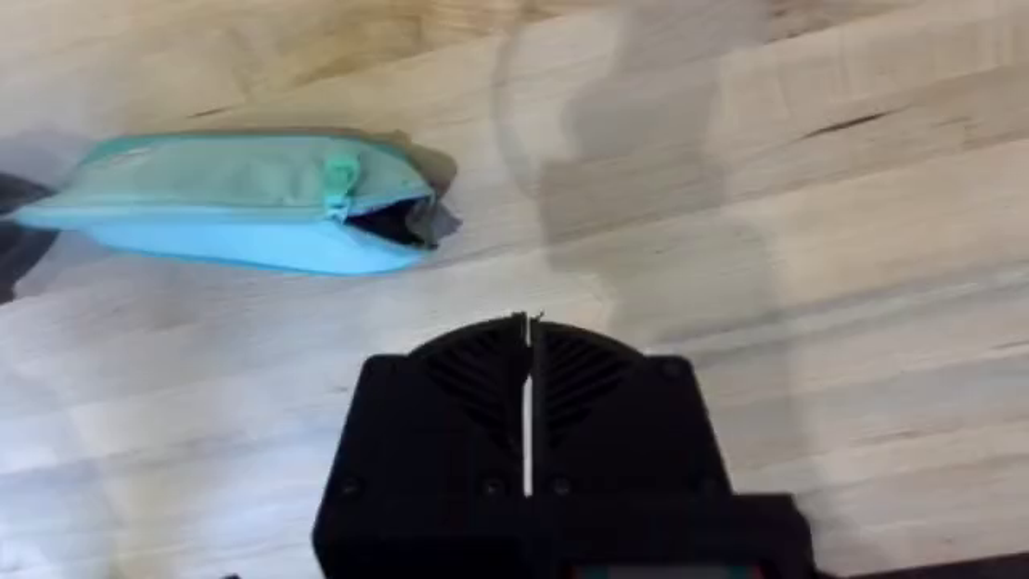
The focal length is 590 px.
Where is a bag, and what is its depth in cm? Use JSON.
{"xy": [209, 203], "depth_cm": 30.8}
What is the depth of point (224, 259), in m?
0.365
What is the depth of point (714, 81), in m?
0.363
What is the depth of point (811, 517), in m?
0.451
